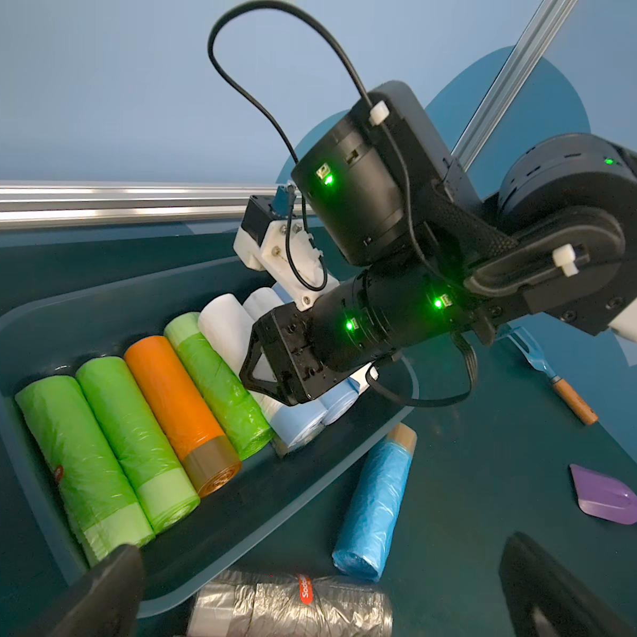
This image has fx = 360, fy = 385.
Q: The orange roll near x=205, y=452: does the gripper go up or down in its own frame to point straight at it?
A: down
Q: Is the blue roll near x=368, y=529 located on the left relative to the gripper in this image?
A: Nope.
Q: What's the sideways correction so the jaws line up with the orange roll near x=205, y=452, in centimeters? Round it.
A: left 9
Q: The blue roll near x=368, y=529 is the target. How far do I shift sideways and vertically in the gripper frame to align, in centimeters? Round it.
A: right 5 and down 19
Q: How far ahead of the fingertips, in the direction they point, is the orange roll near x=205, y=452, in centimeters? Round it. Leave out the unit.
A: 16
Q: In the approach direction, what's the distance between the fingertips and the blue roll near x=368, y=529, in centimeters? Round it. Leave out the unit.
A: 15
